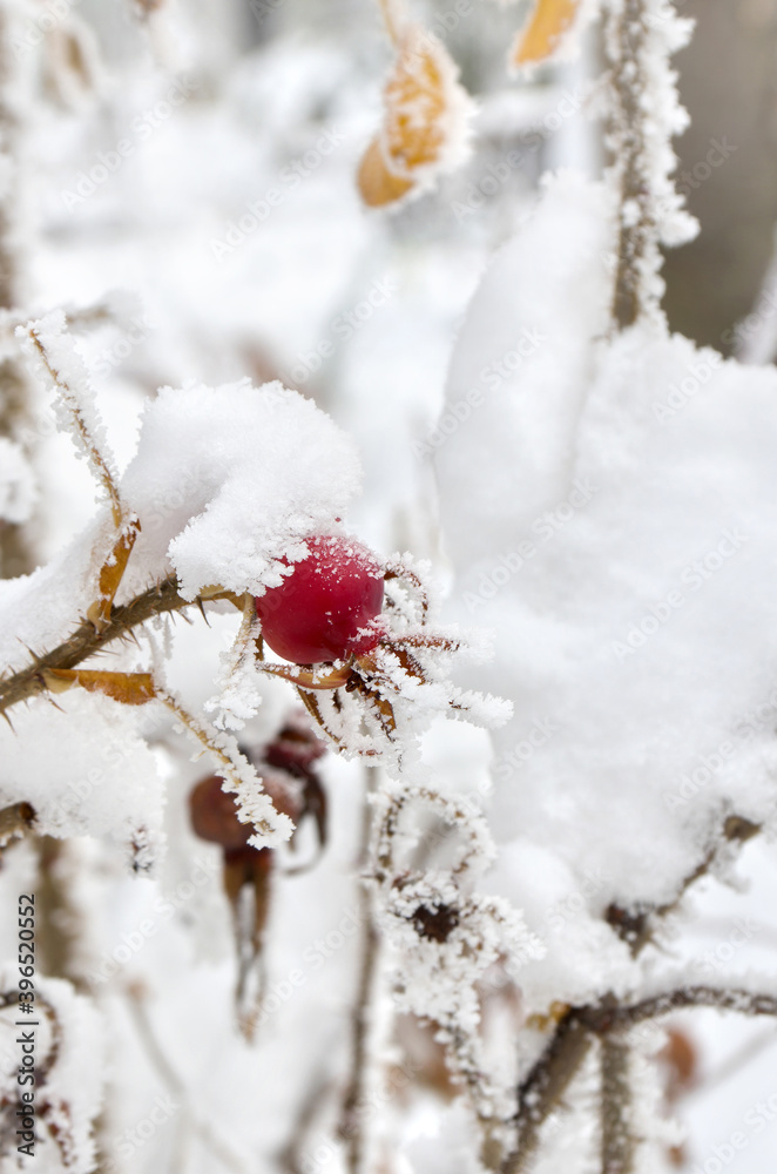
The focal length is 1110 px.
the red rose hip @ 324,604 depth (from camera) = 13.7 cm.
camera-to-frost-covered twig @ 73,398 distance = 13.4 cm.
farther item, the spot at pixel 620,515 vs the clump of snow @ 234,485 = The spot at pixel 620,515.
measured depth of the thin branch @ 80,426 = 13.5 cm.
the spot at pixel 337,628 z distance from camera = 13.9 cm.
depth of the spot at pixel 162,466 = 14.8 cm.
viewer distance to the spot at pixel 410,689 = 13.7 cm.
